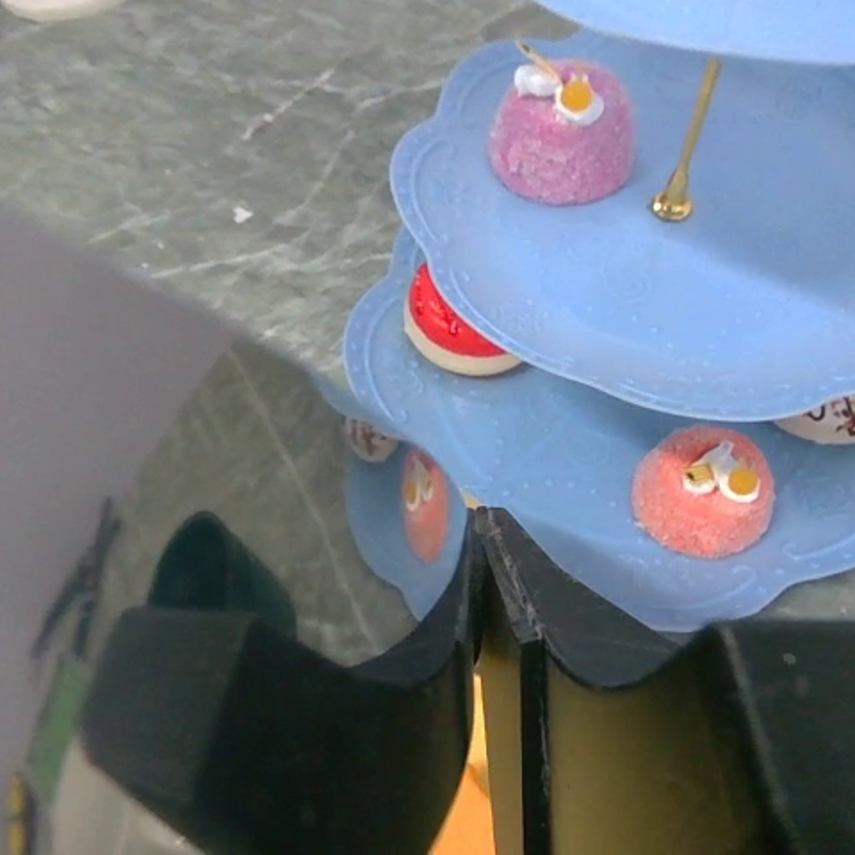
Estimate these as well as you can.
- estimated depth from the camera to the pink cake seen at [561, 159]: 11 inches
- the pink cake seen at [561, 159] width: 2 inches
